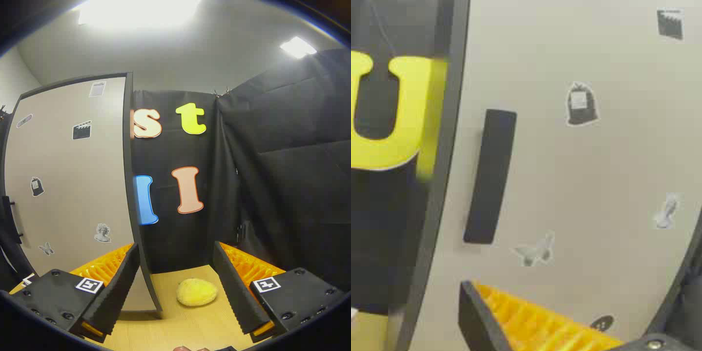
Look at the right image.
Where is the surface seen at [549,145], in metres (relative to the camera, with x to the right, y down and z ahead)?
(0.025, -0.035, 0.400)

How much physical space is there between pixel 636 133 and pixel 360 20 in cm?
78.9

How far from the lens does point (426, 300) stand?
1.316 ft

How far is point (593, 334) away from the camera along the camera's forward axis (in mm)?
123

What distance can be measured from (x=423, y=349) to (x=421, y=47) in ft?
2.619

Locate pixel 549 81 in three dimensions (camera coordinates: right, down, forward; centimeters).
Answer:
(2.9, -11.0, 38.8)

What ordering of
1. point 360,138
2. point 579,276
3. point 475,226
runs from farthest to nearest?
1. point 360,138
2. point 579,276
3. point 475,226

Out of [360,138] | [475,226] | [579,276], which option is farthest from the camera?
[360,138]

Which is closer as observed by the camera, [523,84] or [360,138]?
[523,84]

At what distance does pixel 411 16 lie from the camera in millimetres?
866

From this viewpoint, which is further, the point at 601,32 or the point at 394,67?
the point at 394,67

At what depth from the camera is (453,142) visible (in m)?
0.373

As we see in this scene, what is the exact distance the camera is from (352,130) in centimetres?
84.0

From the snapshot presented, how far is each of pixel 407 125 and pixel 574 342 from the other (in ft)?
2.764

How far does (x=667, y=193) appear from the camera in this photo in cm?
48.4

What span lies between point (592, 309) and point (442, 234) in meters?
0.256

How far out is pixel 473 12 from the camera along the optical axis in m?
0.352

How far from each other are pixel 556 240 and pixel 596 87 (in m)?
0.196

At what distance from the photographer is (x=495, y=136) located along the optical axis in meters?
0.343

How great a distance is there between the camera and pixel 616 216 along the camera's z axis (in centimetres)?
45.5

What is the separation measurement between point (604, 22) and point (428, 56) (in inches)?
24.35

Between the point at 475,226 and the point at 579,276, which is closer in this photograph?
the point at 475,226

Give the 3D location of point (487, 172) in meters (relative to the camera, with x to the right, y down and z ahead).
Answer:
(-0.037, -0.004, 0.348)
